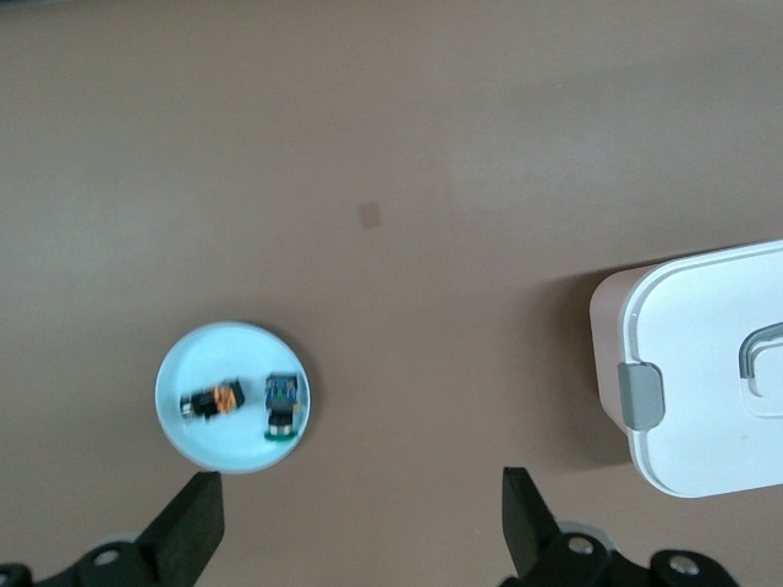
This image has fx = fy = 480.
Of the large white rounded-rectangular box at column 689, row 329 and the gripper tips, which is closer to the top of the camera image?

the large white rounded-rectangular box at column 689, row 329

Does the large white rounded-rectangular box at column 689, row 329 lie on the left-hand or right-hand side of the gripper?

right

